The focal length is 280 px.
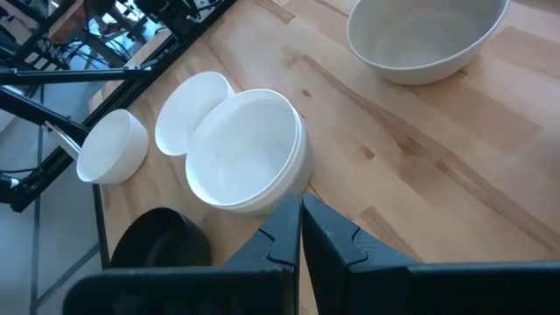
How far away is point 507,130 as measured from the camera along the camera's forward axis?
0.296 m

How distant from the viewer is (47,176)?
28.88 inches

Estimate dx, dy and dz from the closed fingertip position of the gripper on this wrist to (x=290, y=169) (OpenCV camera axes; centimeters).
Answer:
(0.2, -0.5, 19.6)

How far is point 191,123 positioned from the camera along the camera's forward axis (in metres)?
0.521

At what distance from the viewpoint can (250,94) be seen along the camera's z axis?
381 mm

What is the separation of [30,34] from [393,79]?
6.527ft

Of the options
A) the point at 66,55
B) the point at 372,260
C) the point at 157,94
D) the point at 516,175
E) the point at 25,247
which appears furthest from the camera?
the point at 25,247

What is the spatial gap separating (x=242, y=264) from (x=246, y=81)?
0.502m

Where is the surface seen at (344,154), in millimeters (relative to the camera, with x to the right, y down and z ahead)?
(86, -3, 375)

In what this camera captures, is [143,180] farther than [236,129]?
Yes

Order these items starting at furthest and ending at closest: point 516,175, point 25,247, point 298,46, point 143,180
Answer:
point 25,247 > point 143,180 > point 298,46 > point 516,175

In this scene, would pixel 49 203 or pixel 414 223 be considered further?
pixel 49 203

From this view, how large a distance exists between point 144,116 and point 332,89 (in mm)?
445

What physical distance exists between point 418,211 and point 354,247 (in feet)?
0.909

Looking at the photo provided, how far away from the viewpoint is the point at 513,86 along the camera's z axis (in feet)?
1.020

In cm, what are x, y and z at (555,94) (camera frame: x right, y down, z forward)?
(28.4, -6.4, 29.0)

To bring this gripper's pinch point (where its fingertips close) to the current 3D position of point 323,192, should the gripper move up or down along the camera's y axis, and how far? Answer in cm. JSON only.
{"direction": "down", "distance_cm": 2.8}

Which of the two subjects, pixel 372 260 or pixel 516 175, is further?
pixel 516 175

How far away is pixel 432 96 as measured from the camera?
13.73 inches

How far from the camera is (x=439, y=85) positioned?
351 millimetres

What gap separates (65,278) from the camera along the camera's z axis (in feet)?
6.506

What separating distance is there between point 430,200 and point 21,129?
15.615 feet

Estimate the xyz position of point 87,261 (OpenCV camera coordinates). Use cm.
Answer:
(-131.2, 71.8, 193.7)

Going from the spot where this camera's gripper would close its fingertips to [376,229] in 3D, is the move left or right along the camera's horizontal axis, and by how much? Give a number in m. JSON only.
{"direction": "right", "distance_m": 0.099}

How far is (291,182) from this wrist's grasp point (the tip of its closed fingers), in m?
0.209

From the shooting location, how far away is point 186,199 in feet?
1.567

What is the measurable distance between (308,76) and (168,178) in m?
0.309
